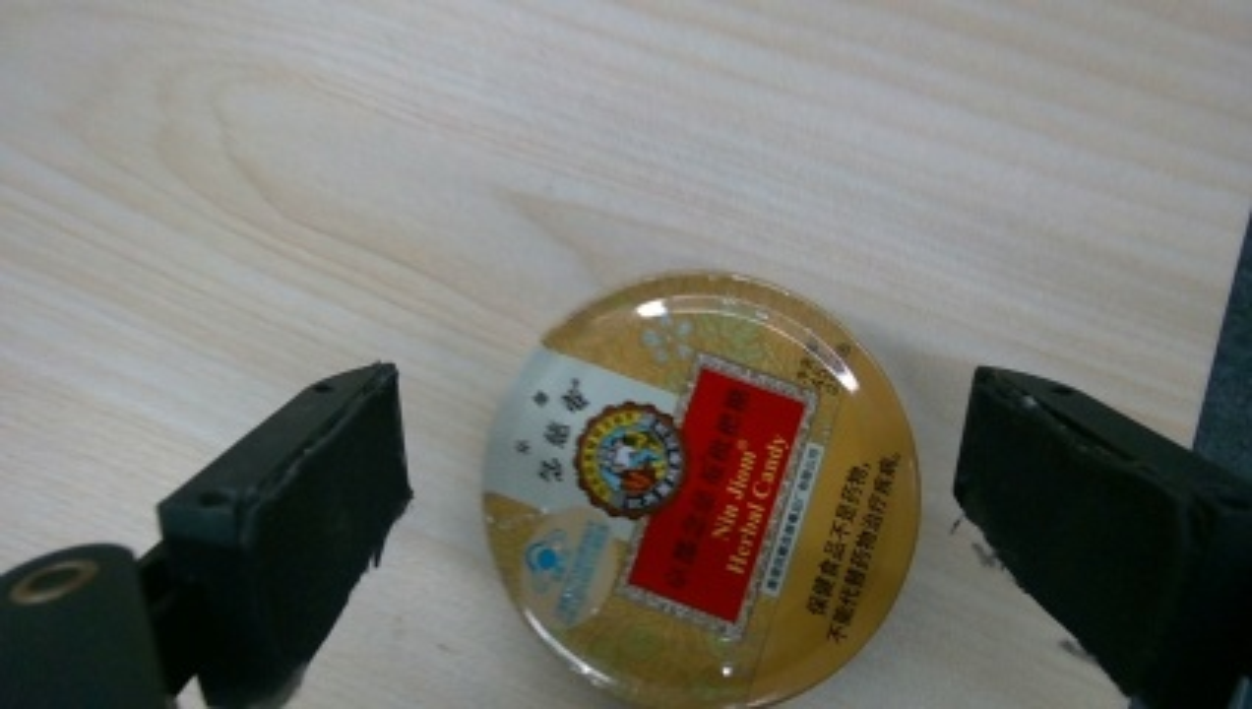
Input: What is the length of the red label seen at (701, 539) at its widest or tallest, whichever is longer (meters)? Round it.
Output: About 0.04 m.
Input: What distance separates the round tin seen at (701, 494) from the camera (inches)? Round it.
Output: About 4 in.
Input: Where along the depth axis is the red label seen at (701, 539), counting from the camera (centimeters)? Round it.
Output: About 10 cm.
